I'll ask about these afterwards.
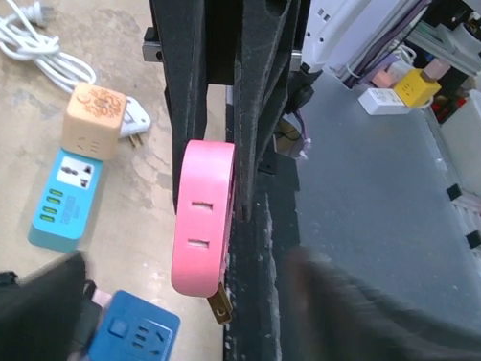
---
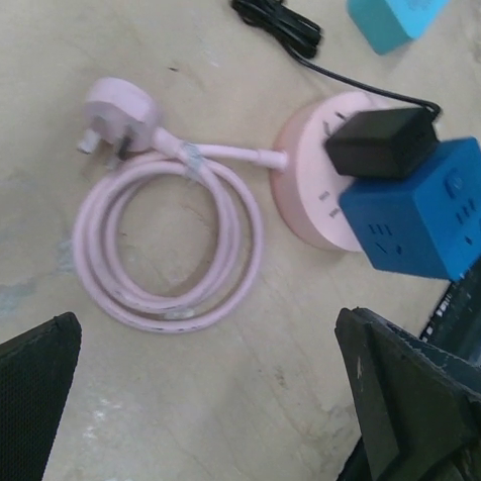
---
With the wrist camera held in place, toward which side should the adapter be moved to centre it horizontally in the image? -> left
